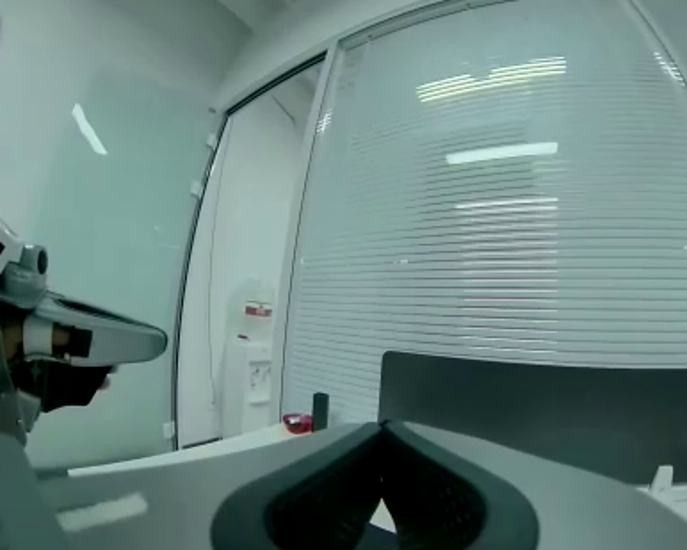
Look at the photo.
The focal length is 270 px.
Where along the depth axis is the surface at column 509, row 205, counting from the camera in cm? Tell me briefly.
It's 54.2 centimeters away.
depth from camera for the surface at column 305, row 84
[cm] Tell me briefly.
The surface at column 305, row 84 sits about 263.4 centimeters away.
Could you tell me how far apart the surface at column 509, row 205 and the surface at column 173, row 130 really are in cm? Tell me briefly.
185.2 centimeters
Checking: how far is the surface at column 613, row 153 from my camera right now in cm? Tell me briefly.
I'd estimate 40.8 centimeters.
